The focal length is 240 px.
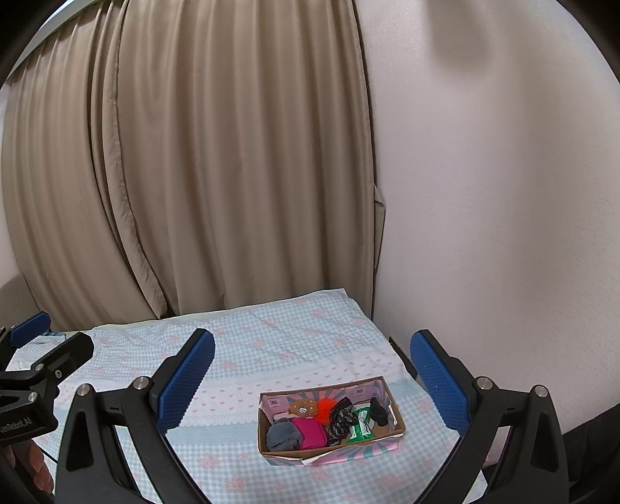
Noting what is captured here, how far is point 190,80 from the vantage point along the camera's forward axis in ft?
1.961

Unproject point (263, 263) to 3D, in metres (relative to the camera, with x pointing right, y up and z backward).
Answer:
(-0.189, 0.000, -1.013)

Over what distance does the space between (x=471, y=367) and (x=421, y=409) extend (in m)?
0.216

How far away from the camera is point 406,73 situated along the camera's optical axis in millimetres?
579

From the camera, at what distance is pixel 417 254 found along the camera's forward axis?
0.793 meters

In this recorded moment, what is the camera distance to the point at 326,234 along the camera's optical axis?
3.559ft

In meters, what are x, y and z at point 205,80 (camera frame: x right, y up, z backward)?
(-0.357, 0.643, -0.595)

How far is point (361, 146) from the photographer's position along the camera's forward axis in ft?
2.897

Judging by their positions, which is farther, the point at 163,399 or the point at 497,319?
the point at 497,319

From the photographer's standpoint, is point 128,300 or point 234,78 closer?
point 234,78

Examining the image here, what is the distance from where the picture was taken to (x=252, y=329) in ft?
2.846

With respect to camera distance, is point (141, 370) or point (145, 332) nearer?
point (141, 370)

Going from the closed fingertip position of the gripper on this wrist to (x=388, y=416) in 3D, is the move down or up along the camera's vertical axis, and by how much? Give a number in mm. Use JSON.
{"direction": "down", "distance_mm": 340}

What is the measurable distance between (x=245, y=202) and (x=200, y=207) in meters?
0.186

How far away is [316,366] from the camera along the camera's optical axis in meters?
0.711

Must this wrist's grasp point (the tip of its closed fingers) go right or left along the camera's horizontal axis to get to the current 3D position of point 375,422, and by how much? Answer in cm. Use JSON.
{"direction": "right", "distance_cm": 17.1}

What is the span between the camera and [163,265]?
2.988 ft

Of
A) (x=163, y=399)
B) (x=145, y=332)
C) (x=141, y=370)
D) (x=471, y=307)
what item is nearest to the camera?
(x=163, y=399)

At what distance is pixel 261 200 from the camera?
88.4 cm

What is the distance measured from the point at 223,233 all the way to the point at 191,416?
679 mm

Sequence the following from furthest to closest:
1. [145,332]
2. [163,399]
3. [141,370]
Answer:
1. [145,332]
2. [141,370]
3. [163,399]

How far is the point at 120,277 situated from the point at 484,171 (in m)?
1.353

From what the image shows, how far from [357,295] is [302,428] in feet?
2.660

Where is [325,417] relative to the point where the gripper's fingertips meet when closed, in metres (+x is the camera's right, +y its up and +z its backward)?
(0.042, -0.336, -0.357)

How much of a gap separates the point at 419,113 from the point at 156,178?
0.983 m

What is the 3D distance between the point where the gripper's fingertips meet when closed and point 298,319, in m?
0.802

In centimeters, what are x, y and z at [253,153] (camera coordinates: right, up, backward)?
(-19.8, 40.1, -78.9)
